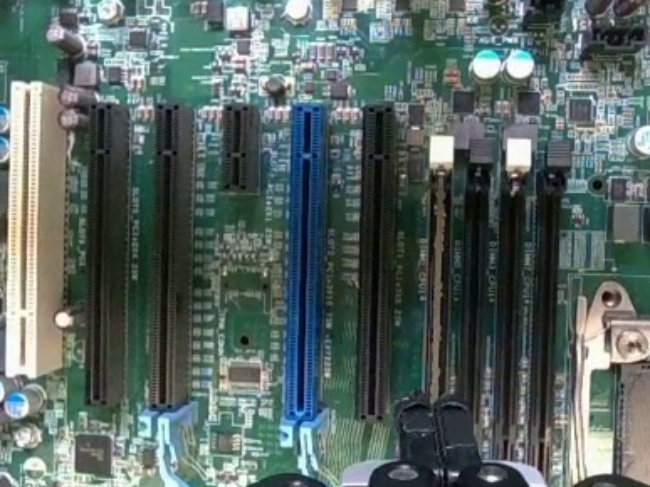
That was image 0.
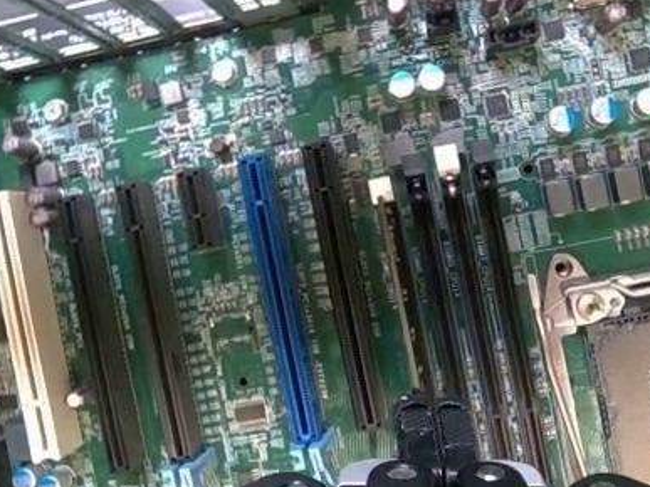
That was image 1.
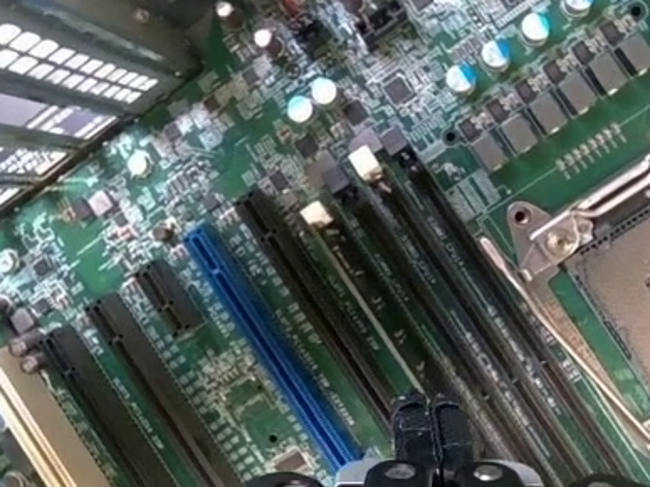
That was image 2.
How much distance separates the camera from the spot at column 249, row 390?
The spot at column 249, row 390 sits about 22.1cm away.
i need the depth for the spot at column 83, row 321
23.1cm from the camera.
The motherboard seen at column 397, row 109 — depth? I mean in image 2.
20.5cm or so.
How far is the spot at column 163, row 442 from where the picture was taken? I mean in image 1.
22.2cm.
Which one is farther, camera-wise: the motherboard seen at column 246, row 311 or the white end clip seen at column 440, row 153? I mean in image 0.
The motherboard, by depth.
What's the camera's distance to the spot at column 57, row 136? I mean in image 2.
Its depth is about 20.6cm.
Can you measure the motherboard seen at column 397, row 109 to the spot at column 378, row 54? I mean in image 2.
Approximately 1.8cm.
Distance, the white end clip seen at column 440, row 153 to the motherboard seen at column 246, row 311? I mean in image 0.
7.6cm
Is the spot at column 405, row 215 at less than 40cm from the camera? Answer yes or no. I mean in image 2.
Yes
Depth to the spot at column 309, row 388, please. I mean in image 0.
The spot at column 309, row 388 sits about 19.1cm away.
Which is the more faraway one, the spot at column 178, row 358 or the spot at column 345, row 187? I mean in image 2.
The spot at column 178, row 358.
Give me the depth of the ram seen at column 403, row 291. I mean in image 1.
Maybe 20.6cm.
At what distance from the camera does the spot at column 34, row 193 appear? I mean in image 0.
Estimated at 19.7cm.
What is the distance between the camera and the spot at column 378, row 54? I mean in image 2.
That's 20.5cm.
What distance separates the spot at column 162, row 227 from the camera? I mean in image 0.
19.6cm or so.
